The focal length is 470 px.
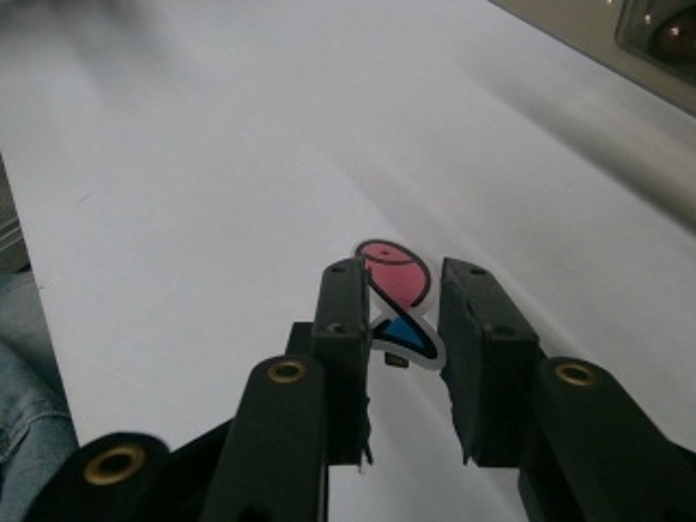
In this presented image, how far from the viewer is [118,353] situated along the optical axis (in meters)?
0.176

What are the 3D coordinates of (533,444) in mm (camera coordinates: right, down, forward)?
(28, 28, 71)

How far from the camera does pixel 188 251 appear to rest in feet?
0.628

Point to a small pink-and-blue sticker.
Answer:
[396, 294]

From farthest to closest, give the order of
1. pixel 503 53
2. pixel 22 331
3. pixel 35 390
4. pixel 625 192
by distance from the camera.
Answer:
1. pixel 22 331
2. pixel 35 390
3. pixel 503 53
4. pixel 625 192

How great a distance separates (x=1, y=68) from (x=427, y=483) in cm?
35.3

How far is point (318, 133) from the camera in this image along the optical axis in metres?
0.206

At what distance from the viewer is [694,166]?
155 mm

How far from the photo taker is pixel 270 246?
18.2 cm

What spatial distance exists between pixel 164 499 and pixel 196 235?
0.149 meters

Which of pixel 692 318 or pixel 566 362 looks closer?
pixel 566 362

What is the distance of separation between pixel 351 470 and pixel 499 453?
0.070 m

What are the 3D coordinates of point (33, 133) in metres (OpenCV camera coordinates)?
(-0.172, -0.070, 0.260)

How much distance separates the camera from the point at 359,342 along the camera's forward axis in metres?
0.075

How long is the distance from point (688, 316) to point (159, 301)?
17.8 centimetres

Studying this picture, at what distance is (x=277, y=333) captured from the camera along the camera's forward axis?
16.4cm

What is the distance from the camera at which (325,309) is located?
0.279ft
